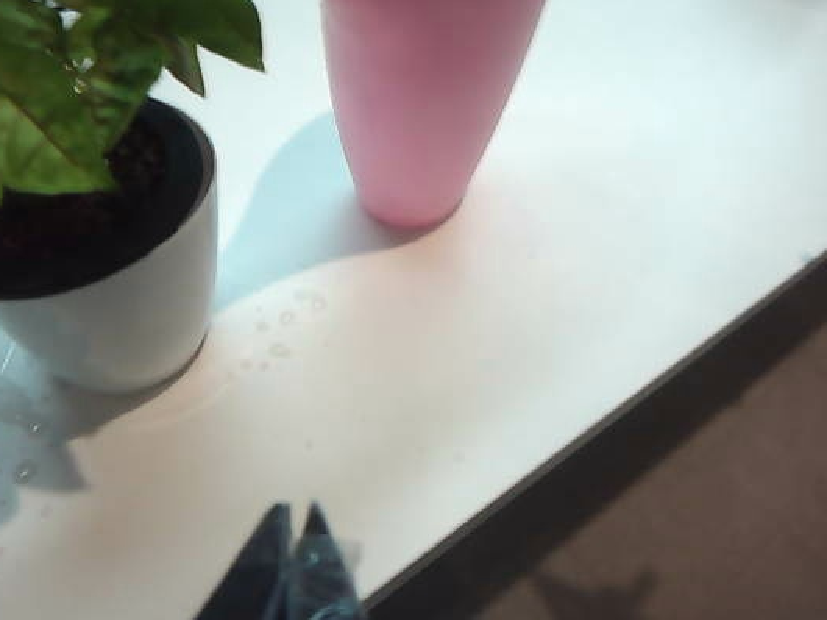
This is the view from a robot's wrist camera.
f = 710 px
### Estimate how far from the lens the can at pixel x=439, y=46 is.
I'd say 34.4 centimetres.

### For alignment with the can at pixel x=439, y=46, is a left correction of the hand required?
No

